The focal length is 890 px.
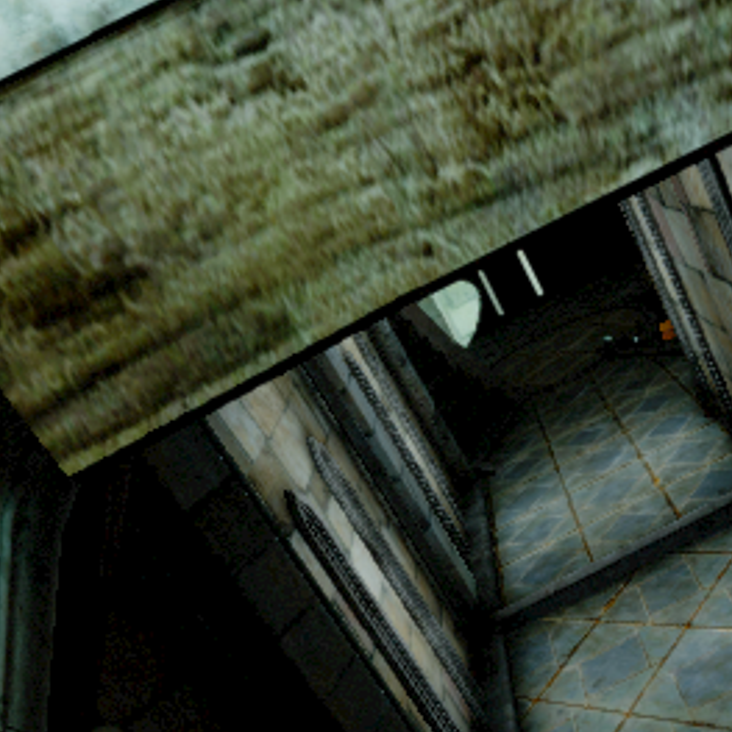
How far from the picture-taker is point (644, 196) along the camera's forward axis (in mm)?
8167

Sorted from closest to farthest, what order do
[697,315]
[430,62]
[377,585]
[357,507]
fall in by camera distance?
1. [430,62]
2. [377,585]
3. [357,507]
4. [697,315]

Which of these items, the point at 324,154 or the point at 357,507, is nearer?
the point at 324,154

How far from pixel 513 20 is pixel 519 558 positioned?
332 inches

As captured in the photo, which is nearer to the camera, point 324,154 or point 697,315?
point 324,154

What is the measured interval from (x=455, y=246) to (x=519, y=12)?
0.28 metres

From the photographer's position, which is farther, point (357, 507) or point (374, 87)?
point (357, 507)

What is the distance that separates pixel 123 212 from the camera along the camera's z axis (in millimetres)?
1174

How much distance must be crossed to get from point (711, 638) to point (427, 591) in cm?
231

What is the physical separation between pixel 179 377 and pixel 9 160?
30 centimetres

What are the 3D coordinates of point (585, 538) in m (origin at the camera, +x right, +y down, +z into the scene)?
(2.24, 1.75, 8.62)

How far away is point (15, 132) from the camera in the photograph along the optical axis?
115 centimetres

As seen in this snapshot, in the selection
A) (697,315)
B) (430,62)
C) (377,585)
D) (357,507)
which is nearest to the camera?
(430,62)

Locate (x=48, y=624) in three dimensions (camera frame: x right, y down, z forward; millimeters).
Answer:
(-515, 447, 1606)

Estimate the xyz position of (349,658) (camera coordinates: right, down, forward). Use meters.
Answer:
(-0.06, 1.45, 4.37)

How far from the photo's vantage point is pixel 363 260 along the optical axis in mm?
1197

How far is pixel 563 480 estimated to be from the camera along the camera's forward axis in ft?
33.6

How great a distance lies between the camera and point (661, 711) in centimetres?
572

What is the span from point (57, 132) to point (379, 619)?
16.0 ft

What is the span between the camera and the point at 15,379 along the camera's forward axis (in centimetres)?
120

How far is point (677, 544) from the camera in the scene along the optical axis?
7.52 m

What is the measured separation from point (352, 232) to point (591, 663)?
630 cm

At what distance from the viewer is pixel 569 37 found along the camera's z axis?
107cm
